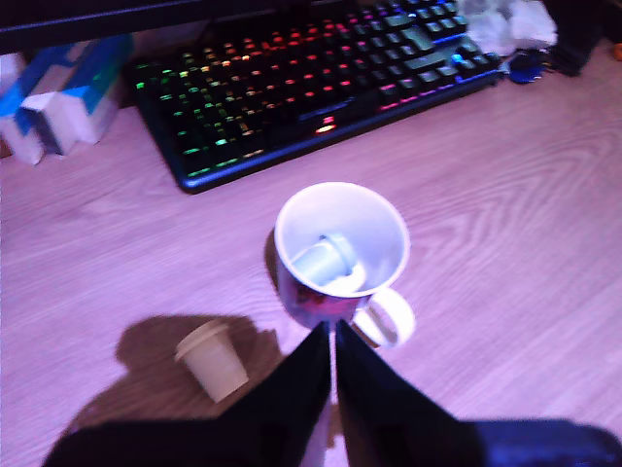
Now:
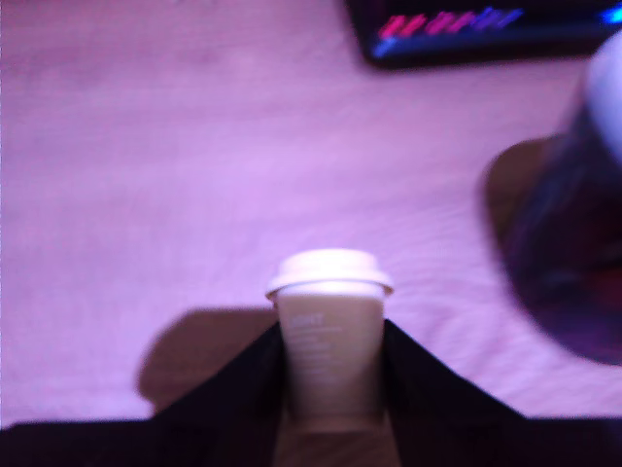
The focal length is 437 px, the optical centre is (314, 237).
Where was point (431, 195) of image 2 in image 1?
[237, 268]
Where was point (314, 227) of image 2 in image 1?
[178, 308]
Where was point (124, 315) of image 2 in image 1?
[88, 394]
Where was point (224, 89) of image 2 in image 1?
[95, 235]
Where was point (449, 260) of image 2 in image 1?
[254, 303]
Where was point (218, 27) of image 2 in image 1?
[74, 189]
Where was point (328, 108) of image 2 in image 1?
[166, 230]
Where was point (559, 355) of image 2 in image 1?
hidden
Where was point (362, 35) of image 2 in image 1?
[173, 181]
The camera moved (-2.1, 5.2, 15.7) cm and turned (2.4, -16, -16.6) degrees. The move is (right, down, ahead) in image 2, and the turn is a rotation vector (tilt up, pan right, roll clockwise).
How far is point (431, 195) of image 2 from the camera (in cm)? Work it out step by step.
Same point in image 1: (237, 268)
Lens distortion: small
Without the rotation = (237, 268) rotated by (-2.4, 16, 16.6) degrees = (350, 280)
Parallax in y = 280 - 195 = 85 px
Pixels from centre = 280 - 237 = 43 px
Depth = (focal length * move down - pixels from centre * move ahead) / parallax = (437 * 5.2 - 43 * 15.7) / 85 = (2272.4 - 675.1) / 85 = 1597.3 / 85 = 18.8 cm
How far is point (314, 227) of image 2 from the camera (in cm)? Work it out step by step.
Same point in image 1: (178, 308)
Lens distortion: small
Without the rotation = (178, 308) rotated by (-2.4, 16, 16.6) degrees = (286, 300)
Parallax in y = 300 - 227 = 73 px
Pixels from centre = 300 - 237 = 63 px
Depth = (focal length * move down - pixels from centre * move ahead) / parallax = (437 * 5.2 - 63 * 15.7) / 73 = (2272.4 - 989.1) / 73 = 1283.3 / 73 = 17.6 cm
